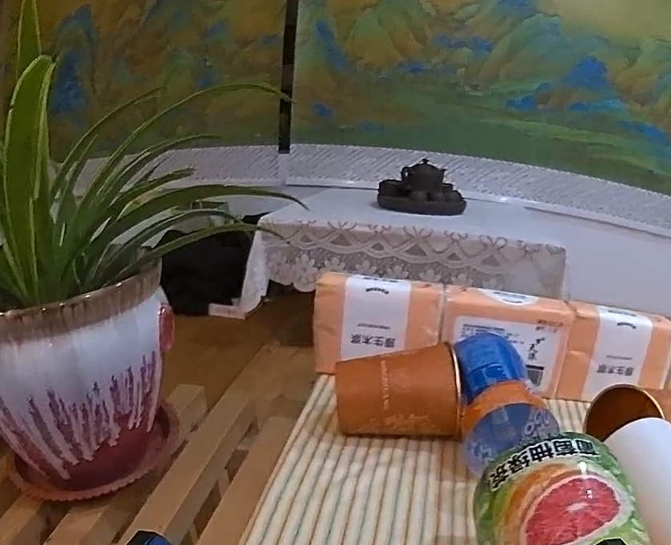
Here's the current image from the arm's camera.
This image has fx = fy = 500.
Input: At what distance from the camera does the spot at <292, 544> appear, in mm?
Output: 247 mm
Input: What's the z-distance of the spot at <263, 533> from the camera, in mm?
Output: 255 mm
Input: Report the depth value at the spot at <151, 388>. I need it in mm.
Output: 316 mm
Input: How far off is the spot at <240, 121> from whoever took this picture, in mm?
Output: 1802 mm
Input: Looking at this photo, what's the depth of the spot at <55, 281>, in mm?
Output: 284 mm
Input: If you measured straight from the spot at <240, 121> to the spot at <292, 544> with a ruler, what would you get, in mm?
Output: 1751 mm
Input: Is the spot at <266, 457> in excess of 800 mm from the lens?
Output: No
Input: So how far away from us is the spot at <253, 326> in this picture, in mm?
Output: 1362 mm
